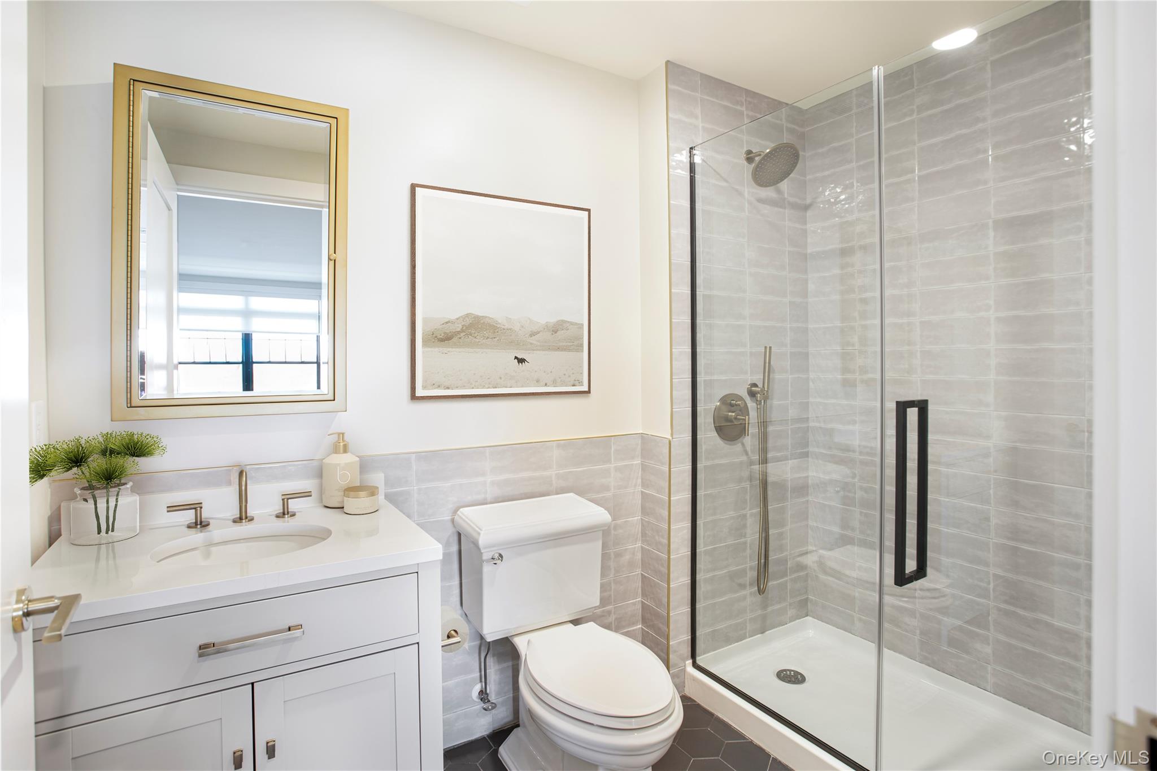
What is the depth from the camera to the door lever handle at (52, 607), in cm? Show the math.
Opposite edges: (11, 607), (77, 607)
Physical span across the view ~ 9.6 cm
Span in the image = 77 - 11 = 66 px
Focal length ~ 550 px
Depth = focal length * physical span / span in the image = 550 * 9.6 / 66 = 80.0 cm
